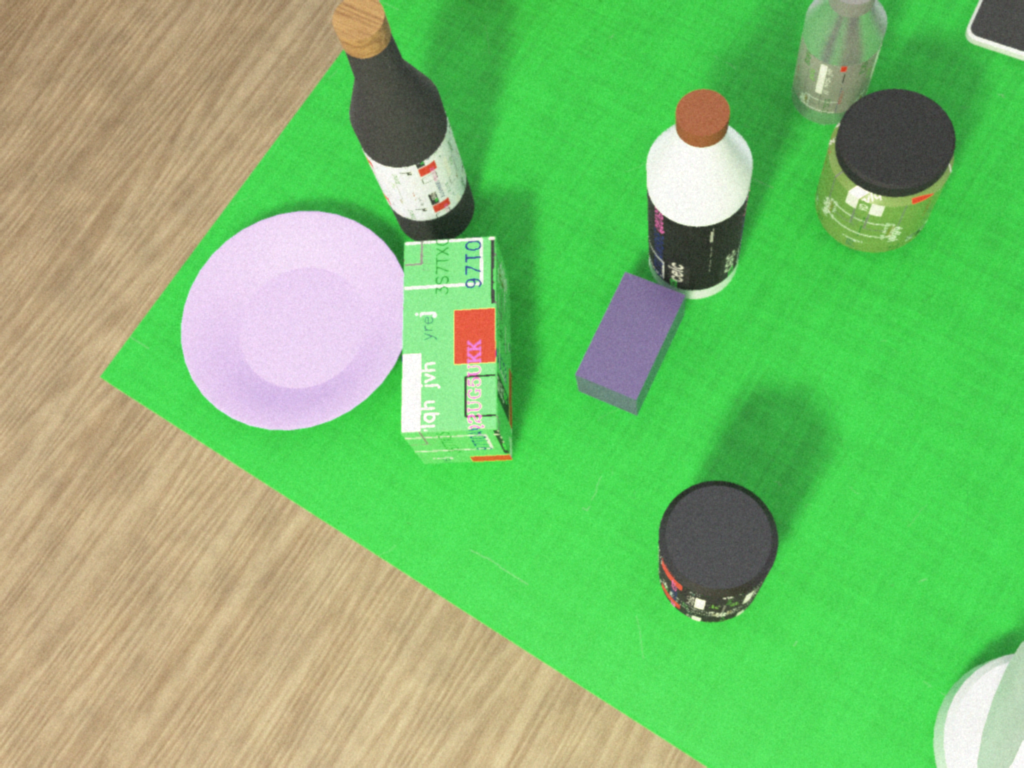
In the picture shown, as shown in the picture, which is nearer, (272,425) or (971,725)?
(971,725)

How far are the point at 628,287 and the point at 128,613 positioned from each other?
1.01 m

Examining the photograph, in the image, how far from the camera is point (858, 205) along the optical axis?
73.9cm

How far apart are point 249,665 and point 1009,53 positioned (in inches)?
44.24

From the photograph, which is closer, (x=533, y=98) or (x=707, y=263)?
(x=707, y=263)

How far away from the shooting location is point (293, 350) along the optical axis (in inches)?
32.44

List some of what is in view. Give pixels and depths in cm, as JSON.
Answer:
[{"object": "jar", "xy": [885, 170], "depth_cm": 71.3}, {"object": "plate", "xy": [294, 320], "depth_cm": 83.2}]

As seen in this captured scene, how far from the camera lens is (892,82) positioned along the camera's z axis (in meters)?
0.84

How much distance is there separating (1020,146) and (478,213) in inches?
15.48

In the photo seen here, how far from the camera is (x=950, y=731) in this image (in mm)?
661

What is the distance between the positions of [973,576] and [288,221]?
21.01 inches

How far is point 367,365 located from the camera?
804 millimetres

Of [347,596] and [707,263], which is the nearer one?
[707,263]

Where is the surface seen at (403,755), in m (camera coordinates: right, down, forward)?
(-0.135, 0.461, 1.401)

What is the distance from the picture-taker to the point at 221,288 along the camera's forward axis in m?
0.84

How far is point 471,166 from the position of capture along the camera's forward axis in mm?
859

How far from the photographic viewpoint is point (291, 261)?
84.5 cm

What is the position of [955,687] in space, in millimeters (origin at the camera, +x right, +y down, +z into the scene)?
(269, 184, 684)
